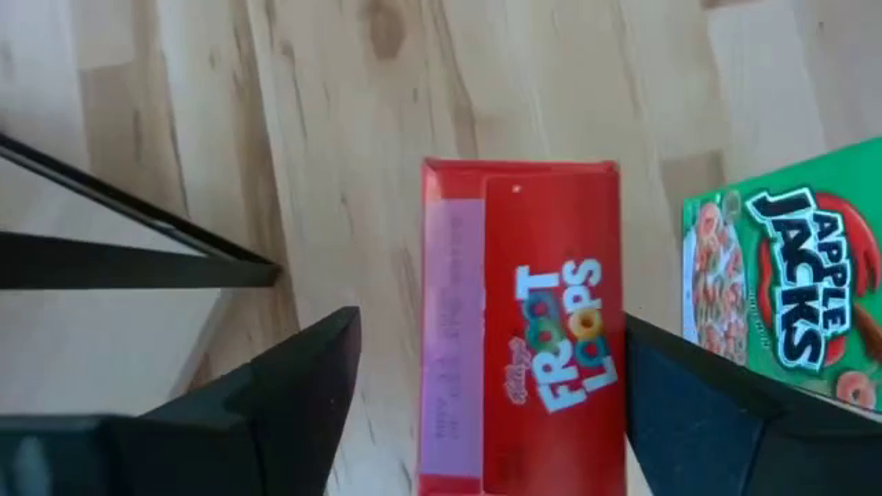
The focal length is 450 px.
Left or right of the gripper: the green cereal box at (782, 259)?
right

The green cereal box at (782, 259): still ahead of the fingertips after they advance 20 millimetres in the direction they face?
yes

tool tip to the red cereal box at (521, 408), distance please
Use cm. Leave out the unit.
2.7

